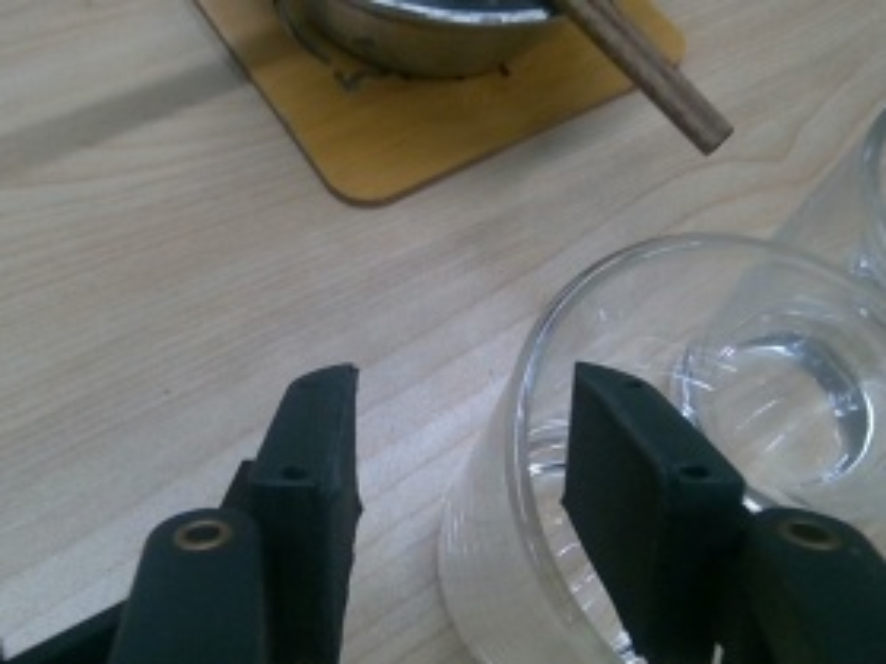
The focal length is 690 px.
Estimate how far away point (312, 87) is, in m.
0.211
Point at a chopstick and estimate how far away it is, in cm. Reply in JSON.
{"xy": [703, 135], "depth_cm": 15.4}
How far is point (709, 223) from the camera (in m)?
0.214
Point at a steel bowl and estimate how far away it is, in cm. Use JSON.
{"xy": [423, 39], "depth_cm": 19.0}
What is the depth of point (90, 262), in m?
0.184
